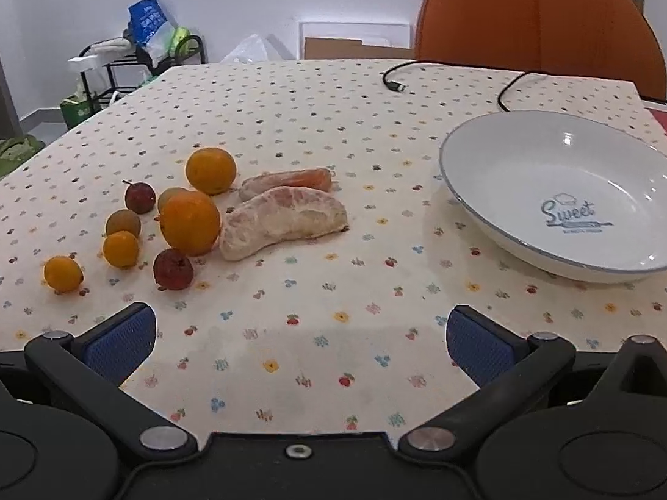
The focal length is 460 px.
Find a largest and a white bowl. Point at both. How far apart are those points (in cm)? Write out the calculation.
Largest: pixel (190, 223), depth ≈ 28.0 cm
White bowl: pixel (500, 162), depth ≈ 33.9 cm
Difference across the image ≈ 23.2 cm
Depth difference = 33.9 − 28.0 = 5.9 cm
Distance = √(difference across the image² + depth difference²) = √(23.2² + 5.9²) = 23.9 cm
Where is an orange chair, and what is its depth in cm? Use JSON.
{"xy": [539, 22], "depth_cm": 67.4}
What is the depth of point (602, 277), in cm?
20.6
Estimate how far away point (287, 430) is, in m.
0.188
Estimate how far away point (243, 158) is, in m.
0.411
